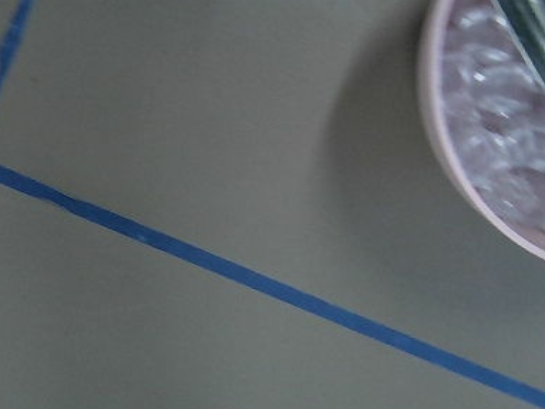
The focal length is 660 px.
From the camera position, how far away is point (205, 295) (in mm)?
389

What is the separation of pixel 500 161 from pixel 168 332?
0.685 ft

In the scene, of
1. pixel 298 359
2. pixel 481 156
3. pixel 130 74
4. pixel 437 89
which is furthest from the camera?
pixel 298 359

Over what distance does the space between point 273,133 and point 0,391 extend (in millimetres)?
222

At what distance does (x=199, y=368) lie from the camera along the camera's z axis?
0.393 m

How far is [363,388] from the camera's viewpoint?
1.332ft

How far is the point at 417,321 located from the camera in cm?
40.5

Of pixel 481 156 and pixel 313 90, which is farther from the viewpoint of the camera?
pixel 313 90

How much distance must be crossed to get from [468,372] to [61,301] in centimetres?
25.0

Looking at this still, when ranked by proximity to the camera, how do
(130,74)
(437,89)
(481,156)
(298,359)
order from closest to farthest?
(437,89), (481,156), (130,74), (298,359)

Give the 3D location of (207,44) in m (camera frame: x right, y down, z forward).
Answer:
(-0.038, -0.092, 0.376)

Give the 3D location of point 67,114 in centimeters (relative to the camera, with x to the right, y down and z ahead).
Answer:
(-11.7, -5.1, 37.1)

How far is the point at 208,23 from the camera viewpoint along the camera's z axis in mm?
375

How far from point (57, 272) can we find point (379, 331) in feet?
0.640

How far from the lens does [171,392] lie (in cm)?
39.3

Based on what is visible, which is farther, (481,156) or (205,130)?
(205,130)

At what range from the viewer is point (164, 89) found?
37.5 cm

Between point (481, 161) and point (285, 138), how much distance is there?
10.9cm

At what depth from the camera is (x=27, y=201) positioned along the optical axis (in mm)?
373

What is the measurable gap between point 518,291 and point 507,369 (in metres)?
0.049

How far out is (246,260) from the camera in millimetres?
390

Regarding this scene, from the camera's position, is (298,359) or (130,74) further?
(298,359)

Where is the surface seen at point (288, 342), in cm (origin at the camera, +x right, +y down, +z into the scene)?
(0.9, 8.3, 39.8)
